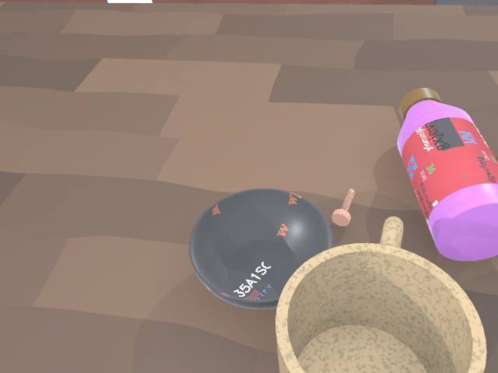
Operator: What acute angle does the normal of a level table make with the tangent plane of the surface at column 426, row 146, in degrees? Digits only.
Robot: 46
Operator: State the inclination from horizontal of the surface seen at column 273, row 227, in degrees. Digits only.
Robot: 43
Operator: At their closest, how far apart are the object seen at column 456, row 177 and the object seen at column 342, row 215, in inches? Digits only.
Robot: 1.4
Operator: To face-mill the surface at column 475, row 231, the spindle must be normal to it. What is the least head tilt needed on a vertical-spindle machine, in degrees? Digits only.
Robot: 90
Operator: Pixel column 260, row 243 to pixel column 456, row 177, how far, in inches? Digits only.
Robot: 4.9
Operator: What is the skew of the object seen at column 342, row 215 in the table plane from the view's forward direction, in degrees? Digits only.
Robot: 29
